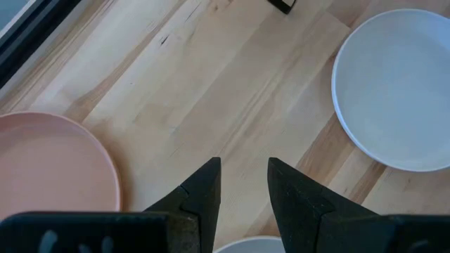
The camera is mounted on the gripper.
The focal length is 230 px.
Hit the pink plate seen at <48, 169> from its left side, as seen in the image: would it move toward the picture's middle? yes
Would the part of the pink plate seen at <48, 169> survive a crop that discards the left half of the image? no
